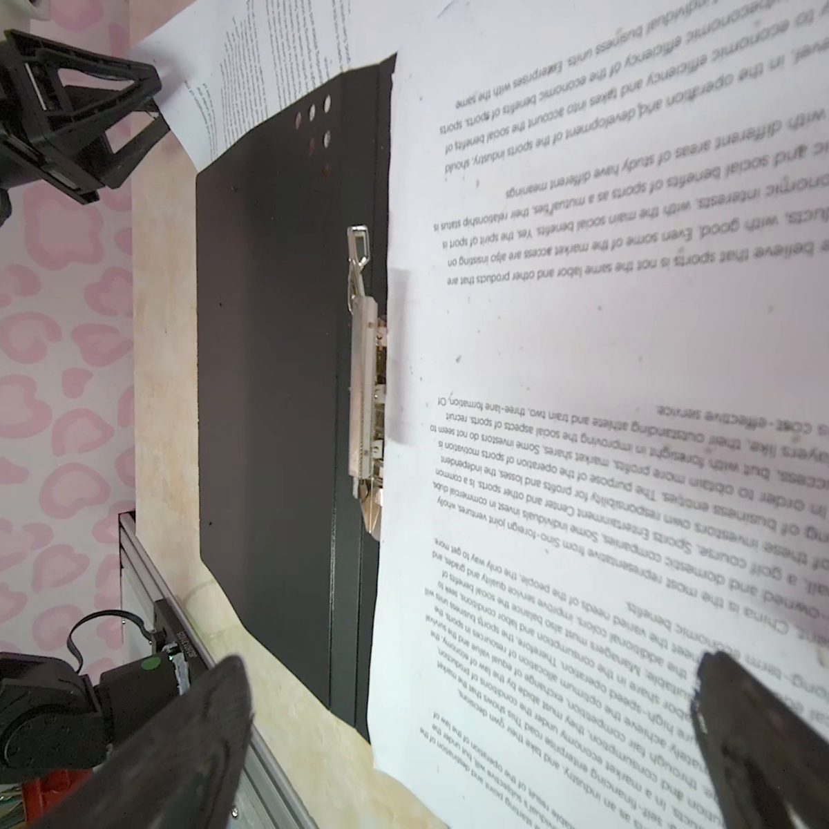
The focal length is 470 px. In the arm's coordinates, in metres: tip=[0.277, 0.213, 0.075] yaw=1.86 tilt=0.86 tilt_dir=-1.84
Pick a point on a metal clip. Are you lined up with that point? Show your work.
Metal clip: at (365, 374)
Where the gripper would land if it went straight down: (613, 586)
Offset right in the image ≈ -0.096 m
Offset up in the image ≈ 0.061 m
Image right, in the arm's axes = (cos(yaw), sin(yaw)) = (cos(1.86), sin(1.86)) = (-0.285, 0.958)
Image up, in the arm's axes = (-sin(yaw), cos(yaw)) = (-0.958, -0.285)
Move = offset right * image right + offset up * image up = -0.096 * (-0.285, 0.958) + 0.061 * (-0.958, -0.285) = (-0.031, -0.109) m
New position = tip + move = (0.277, 0.213) + (-0.031, -0.109) = (0.246, 0.104) m
Length of the move = sqrt((-0.031)^2 + (-0.109)^2) = 0.113 m
Lined up (within 0.02 m)? 0.113 >= 0.02, so no
